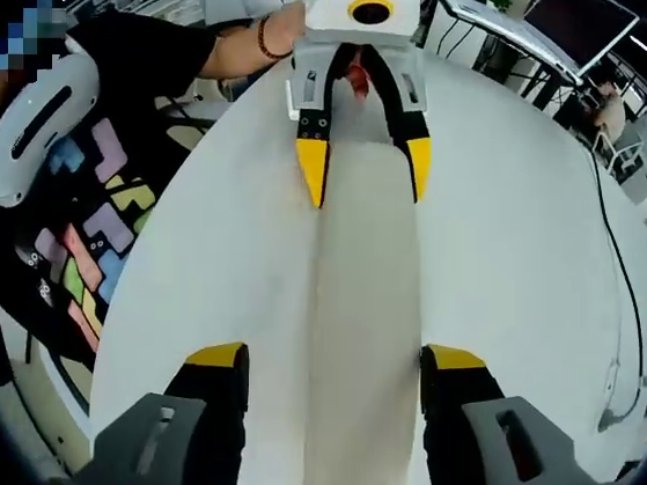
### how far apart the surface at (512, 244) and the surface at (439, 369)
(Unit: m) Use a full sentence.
The distance of the surface at (512, 244) from the surface at (439, 369) is about 0.159 m.

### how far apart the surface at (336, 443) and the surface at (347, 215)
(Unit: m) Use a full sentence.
The distance of the surface at (336, 443) from the surface at (347, 215) is about 0.124 m.

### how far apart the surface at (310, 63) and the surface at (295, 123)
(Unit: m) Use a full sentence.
The distance of the surface at (310, 63) from the surface at (295, 123) is about 0.074 m.

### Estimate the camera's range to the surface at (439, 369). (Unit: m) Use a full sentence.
The estimated depth of the surface at (439, 369) from the camera is 0.080 m.

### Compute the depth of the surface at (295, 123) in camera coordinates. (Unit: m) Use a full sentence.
The camera sees the surface at (295, 123) at a depth of 0.211 m.

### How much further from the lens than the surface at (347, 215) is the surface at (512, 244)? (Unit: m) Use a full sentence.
From the viewpoint, the surface at (512, 244) is farther than the surface at (347, 215) by approximately 0.031 m.

